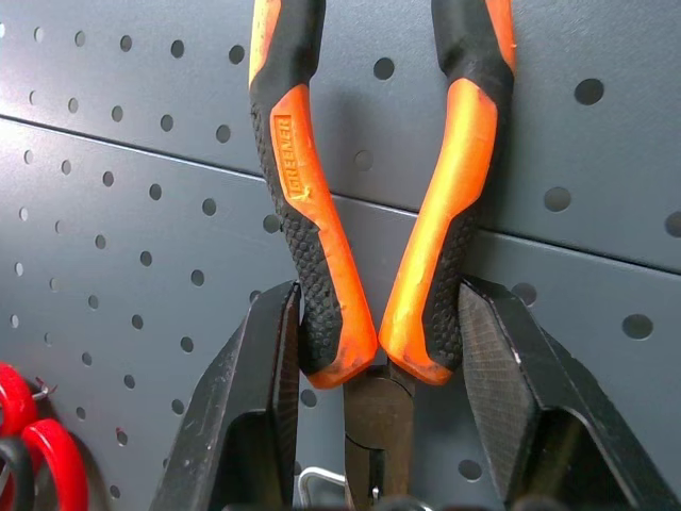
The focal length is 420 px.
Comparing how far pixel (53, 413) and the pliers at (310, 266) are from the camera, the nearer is the pliers at (310, 266).
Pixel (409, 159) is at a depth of 10.8 cm.
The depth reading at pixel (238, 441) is 6.1 cm.
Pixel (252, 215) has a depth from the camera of 12.8 cm.
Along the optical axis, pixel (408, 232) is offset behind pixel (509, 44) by 2.9 cm.
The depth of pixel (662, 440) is 9.3 cm.
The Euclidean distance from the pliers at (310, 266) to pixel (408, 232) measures 3.5 cm.
